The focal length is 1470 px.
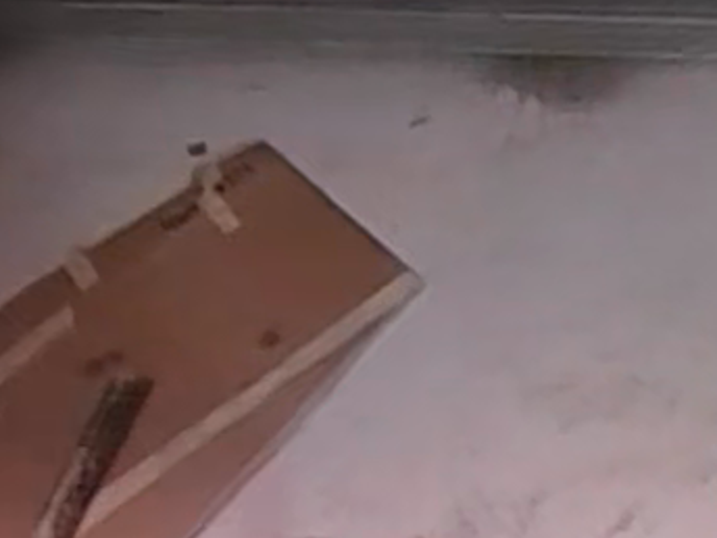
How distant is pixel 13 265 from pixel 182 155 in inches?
10.61

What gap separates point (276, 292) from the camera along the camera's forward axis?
1669 mm

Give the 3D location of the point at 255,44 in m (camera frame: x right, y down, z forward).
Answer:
(-0.118, -0.261, 1.750)

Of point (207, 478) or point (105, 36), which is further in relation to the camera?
point (105, 36)

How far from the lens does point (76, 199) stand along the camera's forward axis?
1867 mm

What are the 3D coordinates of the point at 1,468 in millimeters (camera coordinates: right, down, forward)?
(-377, 212, 1614)

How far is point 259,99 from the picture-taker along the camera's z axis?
1805mm

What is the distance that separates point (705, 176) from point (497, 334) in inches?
12.38

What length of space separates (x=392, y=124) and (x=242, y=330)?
12.34 inches

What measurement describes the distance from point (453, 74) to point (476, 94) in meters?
0.036

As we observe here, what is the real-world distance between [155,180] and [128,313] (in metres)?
0.229

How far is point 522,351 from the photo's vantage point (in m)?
1.601

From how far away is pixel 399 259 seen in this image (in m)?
1.680

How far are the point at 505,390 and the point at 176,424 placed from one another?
1.175 ft

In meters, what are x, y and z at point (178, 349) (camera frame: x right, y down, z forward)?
(-0.197, 0.089, 1.656)

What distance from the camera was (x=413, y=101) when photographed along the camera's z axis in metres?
1.757

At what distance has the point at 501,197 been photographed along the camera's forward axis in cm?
168.9

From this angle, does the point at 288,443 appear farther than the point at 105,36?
No

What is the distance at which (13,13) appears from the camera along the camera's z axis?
1.757m

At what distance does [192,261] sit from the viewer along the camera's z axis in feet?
5.563
